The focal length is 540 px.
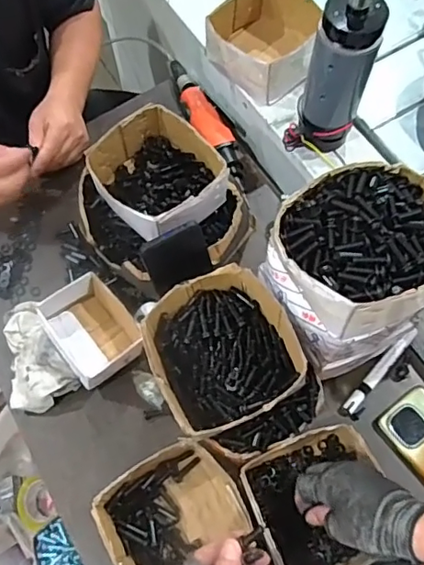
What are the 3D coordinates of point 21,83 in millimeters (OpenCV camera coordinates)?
(-315, -328, 863)

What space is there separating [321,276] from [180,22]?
593 mm

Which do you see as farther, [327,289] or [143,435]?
[143,435]

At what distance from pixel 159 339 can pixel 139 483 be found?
0.18 metres

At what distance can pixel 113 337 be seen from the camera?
2.355ft

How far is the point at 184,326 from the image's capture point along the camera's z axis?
618mm

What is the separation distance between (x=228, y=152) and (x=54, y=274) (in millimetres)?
313

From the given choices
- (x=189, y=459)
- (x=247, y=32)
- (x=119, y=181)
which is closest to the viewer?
(x=189, y=459)

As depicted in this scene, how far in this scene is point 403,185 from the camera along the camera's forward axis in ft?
1.75

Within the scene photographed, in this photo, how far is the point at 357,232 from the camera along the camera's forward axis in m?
0.50

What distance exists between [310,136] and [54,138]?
37.1cm

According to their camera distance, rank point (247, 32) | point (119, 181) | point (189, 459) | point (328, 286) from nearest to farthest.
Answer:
1. point (328, 286)
2. point (189, 459)
3. point (119, 181)
4. point (247, 32)

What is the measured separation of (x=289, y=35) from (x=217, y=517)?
0.70 meters

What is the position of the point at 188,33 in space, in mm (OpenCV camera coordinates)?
(-39, -410, 869)

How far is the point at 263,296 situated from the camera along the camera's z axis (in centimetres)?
59.5

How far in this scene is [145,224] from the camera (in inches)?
26.48

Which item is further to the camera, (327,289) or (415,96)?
(415,96)

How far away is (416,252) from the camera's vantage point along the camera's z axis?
48.7 centimetres

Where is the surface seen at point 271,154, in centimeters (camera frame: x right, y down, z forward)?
(9.3, -20.3, 84.7)

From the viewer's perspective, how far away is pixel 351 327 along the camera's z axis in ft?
1.69

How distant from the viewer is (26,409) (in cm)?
68.2

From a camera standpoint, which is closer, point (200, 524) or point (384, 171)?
point (384, 171)

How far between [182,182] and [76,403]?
0.33 metres
